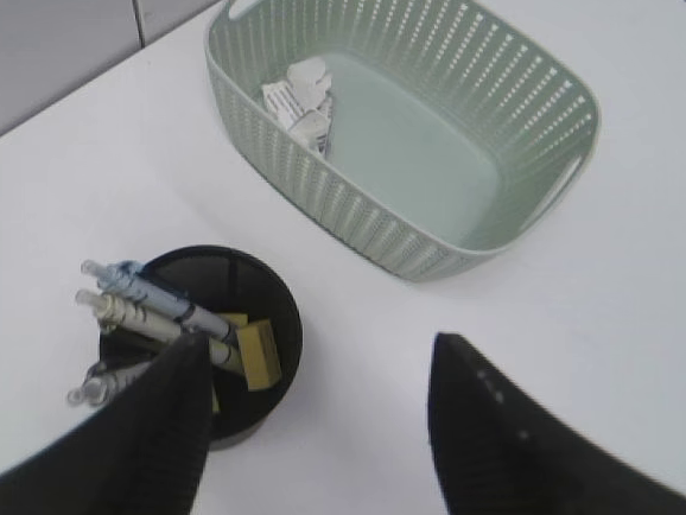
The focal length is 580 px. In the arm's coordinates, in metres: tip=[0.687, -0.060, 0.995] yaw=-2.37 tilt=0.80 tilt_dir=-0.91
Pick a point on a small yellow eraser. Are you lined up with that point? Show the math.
Small yellow eraser: pixel (254, 337)
Spot straight below the gripper: (266, 441)
Offset right in the picture ~ -0.010 m
Offset up in the picture ~ 0.042 m
Picture right, in the arm's axes = (cos(yaw), sin(yaw)) = (cos(-2.37), sin(-2.37)) = (-0.717, -0.697)
Picture up, in the arm's axes = (-sin(yaw), cos(yaw)) = (0.697, -0.717)
Move = offset right * picture right + offset up * picture up = -0.010 * (-0.717, -0.697) + 0.042 * (0.697, -0.717) = (0.036, -0.023) m
Goal = tip + move = (0.687, -0.060) + (0.036, -0.023) = (0.723, -0.083) m
Distance to move = sqrt(0.036**2 + (-0.023)**2) = 0.043 m
Lined up (within 0.02 m)? 0.043 >= 0.02, so no
